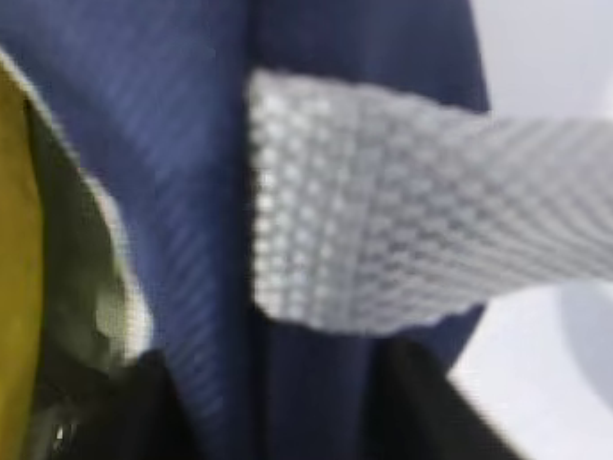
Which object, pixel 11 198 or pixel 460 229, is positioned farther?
pixel 11 198

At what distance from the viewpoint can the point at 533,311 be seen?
0.218 m

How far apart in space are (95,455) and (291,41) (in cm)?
5.4

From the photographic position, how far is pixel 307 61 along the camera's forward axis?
0.110 m

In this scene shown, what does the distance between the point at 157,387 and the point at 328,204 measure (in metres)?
0.030

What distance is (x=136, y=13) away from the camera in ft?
0.343

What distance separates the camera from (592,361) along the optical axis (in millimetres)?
211

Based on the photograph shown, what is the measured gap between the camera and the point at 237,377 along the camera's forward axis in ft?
0.344

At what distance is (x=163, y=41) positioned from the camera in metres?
0.104

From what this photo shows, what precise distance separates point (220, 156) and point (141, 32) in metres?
0.018

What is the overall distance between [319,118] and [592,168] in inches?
1.47

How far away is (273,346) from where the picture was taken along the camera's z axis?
107 mm

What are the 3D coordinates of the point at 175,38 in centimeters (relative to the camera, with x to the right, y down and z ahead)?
(-1.6, -2.3, 10.4)

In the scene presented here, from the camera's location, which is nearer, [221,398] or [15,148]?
[221,398]

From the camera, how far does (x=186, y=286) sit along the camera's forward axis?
0.105 metres

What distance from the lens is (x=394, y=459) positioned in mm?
106

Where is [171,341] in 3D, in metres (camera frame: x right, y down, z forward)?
(-0.016, 0.014, 0.107)

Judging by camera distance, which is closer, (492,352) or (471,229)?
(471,229)

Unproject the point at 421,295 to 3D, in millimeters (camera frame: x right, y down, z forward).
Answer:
(15, 8, 114)

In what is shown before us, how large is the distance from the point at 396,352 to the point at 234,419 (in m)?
0.023
